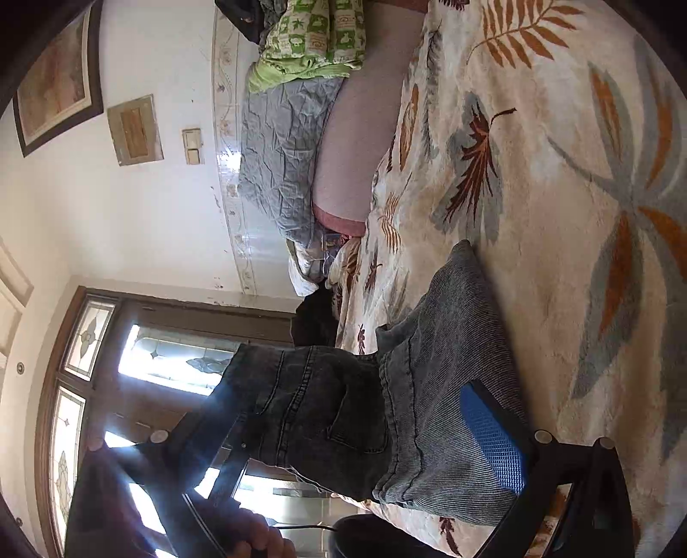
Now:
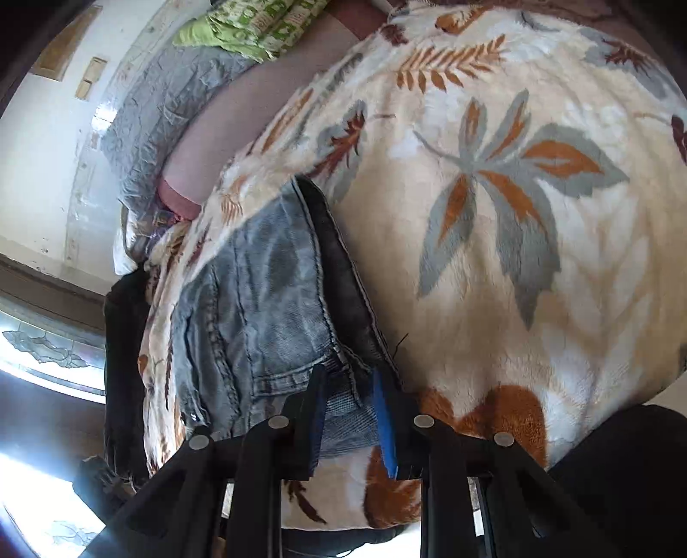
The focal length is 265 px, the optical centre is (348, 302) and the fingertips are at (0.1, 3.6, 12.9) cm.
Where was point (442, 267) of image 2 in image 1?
[600, 372]
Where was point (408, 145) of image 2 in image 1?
[548, 161]
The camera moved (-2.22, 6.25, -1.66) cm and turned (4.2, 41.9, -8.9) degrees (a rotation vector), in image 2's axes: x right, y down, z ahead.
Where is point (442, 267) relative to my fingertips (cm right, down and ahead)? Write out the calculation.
Same point in image 1: (600, 372)
Lens distortion: too large to triangulate
Depth by eye ≈ 13.2 cm
Right of the camera ≈ 5.0 cm
Down from the camera ≈ -1.9 cm
From the fingertips = (right, down, depth) − fingertips = (5.0, -1.9, 13.2) − (0.1, 3.6, 12.9) = (4.9, -5.5, 0.3) cm
If I closed now, would that point be between the fingertips? no
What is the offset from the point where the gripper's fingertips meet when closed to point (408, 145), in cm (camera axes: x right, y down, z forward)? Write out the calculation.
Same point in image 1: (548, 161)
Lens distortion: too large to triangulate
Depth by eye ≈ 17.6 cm
Right of the camera ≈ 4.7 cm
Down from the camera ≈ -12.3 cm
From the fingertips = (right, down, depth) − fingertips = (4.7, -12.3, 17.6) − (0.1, 3.6, 12.9) = (4.6, -15.9, 4.7) cm
If I closed now, would that point be between the fingertips? no
